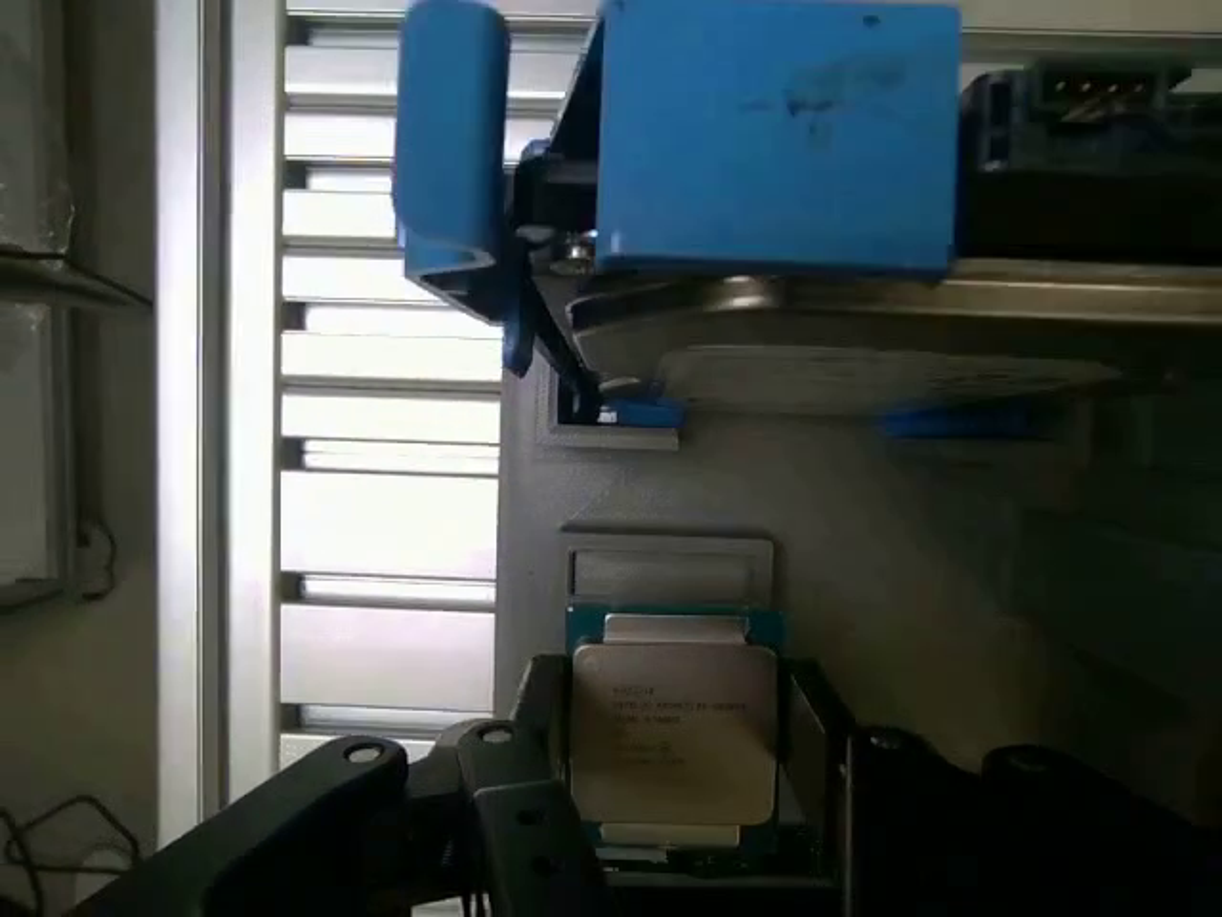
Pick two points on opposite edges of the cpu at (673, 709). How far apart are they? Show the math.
Real size ≈ 4.5 cm
Endpoints: (671, 844), (675, 605)
Size in the image = √((675 - 671)² + (844 - 605)²) = 239 px
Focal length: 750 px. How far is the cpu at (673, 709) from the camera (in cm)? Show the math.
Depth = focal length · real size / size in the image = 750 · 4.5 / 239 = 14.1 cm
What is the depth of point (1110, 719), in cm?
20.6
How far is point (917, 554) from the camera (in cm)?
20.7
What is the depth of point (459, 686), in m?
0.22
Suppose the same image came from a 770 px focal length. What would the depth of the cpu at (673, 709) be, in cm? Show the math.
Depth = focal length · real size / size in the image = 770 · 4.5 / 239 = 14.5 cm
